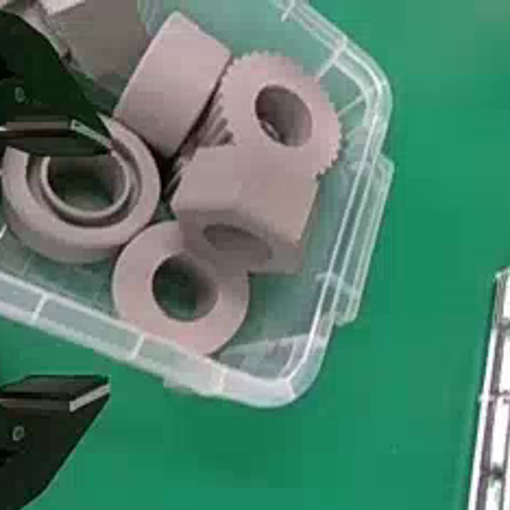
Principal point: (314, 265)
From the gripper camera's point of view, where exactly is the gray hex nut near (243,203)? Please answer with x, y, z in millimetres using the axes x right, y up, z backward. [-42, 37, -277]
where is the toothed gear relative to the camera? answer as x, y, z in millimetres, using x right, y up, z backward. [-35, 129, -390]
